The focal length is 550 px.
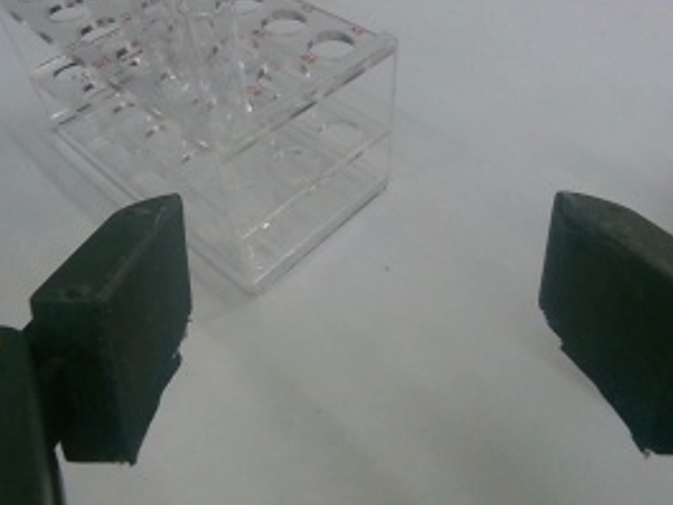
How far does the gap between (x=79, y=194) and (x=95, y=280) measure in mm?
192

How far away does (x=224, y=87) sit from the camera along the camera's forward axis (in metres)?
0.175

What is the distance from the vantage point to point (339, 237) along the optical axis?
0.227m

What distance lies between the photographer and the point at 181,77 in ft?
0.592

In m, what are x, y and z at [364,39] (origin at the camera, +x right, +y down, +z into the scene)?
(0.010, -0.074, 0.189)

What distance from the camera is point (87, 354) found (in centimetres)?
7.1

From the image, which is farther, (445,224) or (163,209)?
(445,224)

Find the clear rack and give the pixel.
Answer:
(222, 95)

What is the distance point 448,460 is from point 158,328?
0.117m

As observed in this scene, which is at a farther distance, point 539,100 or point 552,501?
point 539,100

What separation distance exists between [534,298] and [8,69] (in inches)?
11.98

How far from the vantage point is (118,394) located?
0.239 feet

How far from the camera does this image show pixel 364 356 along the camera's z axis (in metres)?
0.193

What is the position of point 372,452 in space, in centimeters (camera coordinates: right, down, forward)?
(1.1, 6.2, 17.3)

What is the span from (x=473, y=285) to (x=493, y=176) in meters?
0.061

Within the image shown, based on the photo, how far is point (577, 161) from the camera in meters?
0.252

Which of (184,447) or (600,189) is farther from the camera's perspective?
(600,189)

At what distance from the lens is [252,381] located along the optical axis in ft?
0.616
